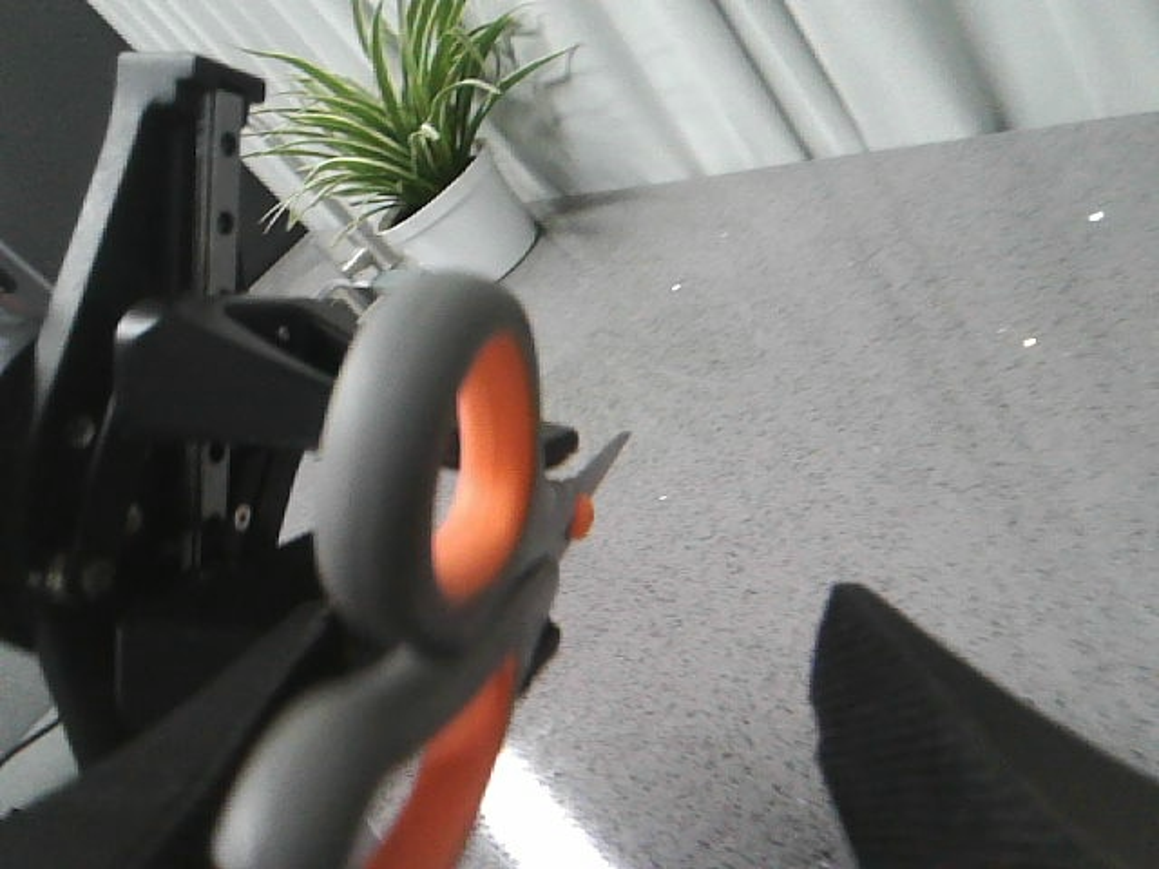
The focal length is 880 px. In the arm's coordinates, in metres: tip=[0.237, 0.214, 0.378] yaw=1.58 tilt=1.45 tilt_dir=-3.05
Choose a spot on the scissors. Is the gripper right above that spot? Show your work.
Scissors: pixel (444, 605)
Spot straight below the gripper: (591, 656)
Error right in the image ≈ 0.001 m
Error up in the image ≈ -0.017 m (measured parallel to the ground, though from here the point appears above the landing spot)
Image right, in the arm's axes = (cos(yaw), sin(yaw)) = (cos(1.58), sin(1.58)) = (-0.009, 1.000)
Image up, in the arm's axes = (-sin(yaw), cos(yaw)) = (-1.000, -0.009)
Move = error right * image right + error up * image up = 0.001 * (-0.009, 1.000) + (-0.017) * (-1.000, -0.009) = (0.017, 0.001) m
Target = tip + move = (0.237, 0.214) + (0.017, 0.001) = (0.254, 0.215) m
Length of the move = sqrt(0.017^2 + 0.001^2) = 0.017 m
Lined up (within 0.02 m)? 0.017 < 0.02, so yes
